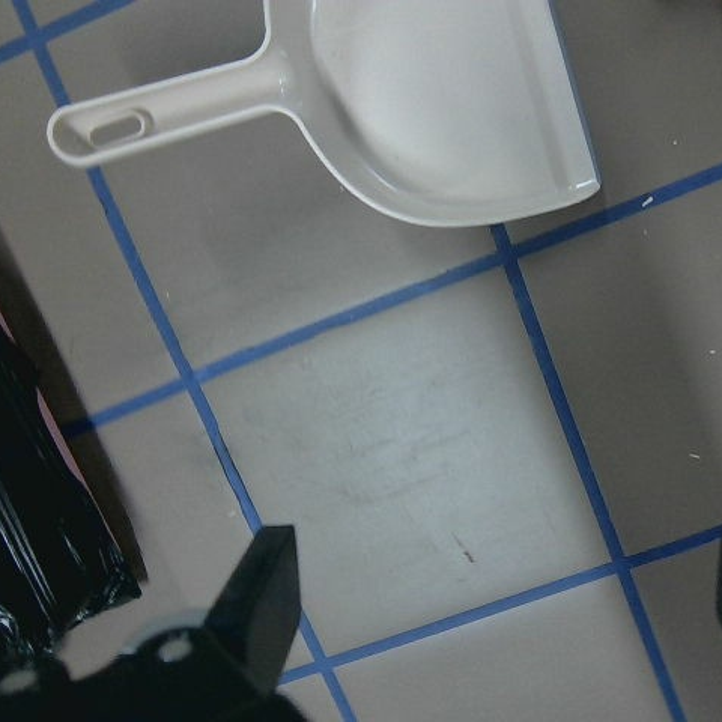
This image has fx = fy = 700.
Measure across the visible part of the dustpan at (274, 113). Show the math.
Actual span ≈ 29.9 cm
Opposite edges: (54, 113), (579, 113)
Span in the image = 579 - 54 = 525 px
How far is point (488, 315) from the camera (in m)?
0.480
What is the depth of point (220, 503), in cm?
51.6
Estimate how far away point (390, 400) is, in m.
0.495
